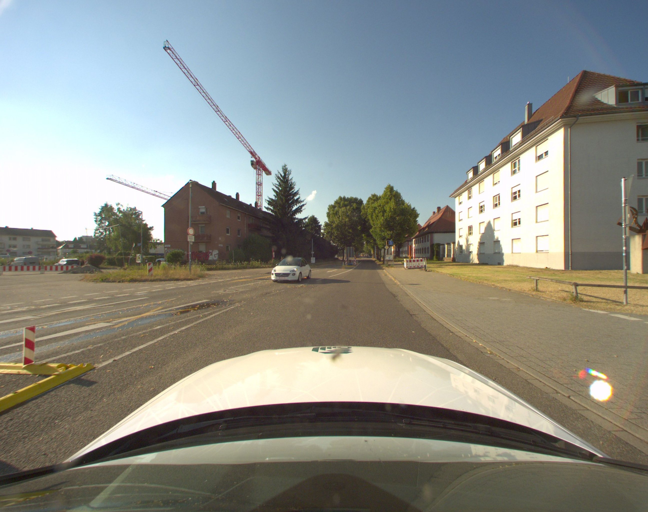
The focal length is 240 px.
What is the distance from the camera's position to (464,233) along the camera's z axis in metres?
38.6

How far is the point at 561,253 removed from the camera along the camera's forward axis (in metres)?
19.2

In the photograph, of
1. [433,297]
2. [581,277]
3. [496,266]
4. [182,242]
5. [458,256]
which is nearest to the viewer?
[433,297]

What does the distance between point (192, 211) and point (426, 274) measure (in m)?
34.4

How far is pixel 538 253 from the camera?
71.5 ft

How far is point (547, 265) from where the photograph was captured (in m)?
20.7

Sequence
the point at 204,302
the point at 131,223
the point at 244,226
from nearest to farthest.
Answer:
1. the point at 204,302
2. the point at 244,226
3. the point at 131,223

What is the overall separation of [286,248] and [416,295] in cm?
3534

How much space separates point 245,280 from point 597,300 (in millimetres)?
15738

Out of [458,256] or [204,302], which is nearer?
[204,302]

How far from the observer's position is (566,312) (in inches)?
253

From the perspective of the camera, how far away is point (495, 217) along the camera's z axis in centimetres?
2916

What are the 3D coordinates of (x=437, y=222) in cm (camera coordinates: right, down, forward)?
(2696, -782, 6002)

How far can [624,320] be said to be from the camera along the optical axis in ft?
18.4

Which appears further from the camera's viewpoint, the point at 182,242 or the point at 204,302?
the point at 182,242

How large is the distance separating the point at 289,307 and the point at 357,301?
2.41 m

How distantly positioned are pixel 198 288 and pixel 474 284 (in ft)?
45.9

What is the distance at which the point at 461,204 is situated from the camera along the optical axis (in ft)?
130

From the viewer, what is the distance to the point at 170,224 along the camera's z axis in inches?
1473

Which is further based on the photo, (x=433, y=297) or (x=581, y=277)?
(x=581, y=277)

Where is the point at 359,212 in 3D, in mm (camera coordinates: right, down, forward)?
(8068, -10828, 63519)

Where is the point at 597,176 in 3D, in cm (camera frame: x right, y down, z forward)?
(2046, -587, 1848)

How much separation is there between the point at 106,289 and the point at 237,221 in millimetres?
30419
